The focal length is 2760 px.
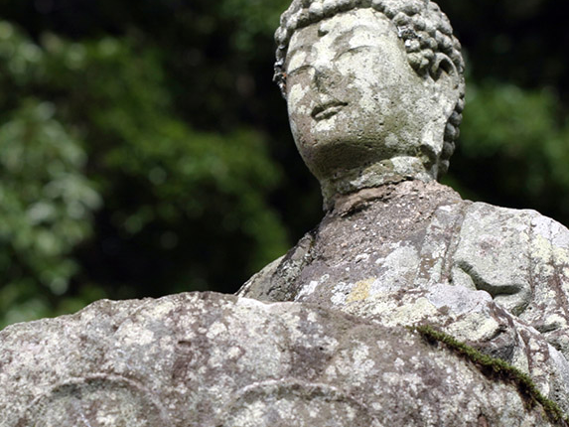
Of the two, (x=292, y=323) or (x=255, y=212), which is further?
(x=255, y=212)

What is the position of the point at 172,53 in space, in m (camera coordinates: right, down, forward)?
(-0.77, -1.11, 19.02)

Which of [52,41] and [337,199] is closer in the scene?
[337,199]

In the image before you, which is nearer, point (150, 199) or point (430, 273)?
point (430, 273)

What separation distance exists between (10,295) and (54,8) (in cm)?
577

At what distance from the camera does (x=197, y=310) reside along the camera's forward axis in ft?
16.5

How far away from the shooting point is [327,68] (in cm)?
693

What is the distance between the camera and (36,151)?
1463 centimetres

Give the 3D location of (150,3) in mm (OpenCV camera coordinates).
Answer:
(-937, -1468, 19282)

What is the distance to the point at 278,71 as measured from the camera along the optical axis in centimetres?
757

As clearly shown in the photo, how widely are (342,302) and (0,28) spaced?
8.62 metres

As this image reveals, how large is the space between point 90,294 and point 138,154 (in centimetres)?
174

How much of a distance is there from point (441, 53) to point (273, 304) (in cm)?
233

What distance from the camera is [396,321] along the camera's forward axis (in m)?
5.54

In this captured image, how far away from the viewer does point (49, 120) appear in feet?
50.5

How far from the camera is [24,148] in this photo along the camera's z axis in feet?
48.0

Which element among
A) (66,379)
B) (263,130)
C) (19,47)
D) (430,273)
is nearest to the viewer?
(66,379)

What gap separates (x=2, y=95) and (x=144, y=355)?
10746 millimetres

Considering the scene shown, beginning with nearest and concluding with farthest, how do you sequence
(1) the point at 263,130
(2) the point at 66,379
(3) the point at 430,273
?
(2) the point at 66,379 → (3) the point at 430,273 → (1) the point at 263,130

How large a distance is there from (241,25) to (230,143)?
115 centimetres

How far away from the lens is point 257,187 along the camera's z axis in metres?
16.9

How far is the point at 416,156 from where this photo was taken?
7.00 meters

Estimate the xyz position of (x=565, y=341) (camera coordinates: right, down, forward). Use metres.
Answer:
(0.60, 0.27, 5.91)
